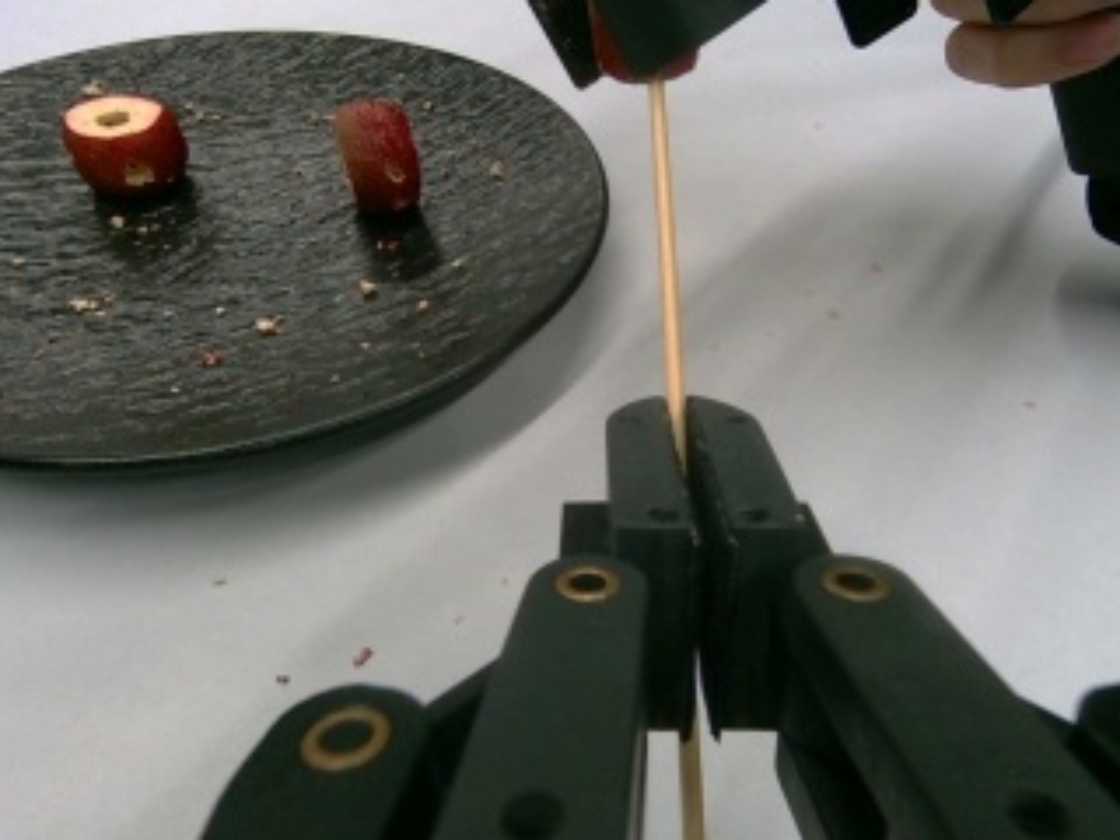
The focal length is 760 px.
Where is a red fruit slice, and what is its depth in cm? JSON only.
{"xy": [372, 131], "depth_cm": 20.7}
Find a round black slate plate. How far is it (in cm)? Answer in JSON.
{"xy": [54, 306], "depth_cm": 18.6}
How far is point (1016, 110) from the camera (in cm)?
33.1
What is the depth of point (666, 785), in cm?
12.7
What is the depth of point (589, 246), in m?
0.198
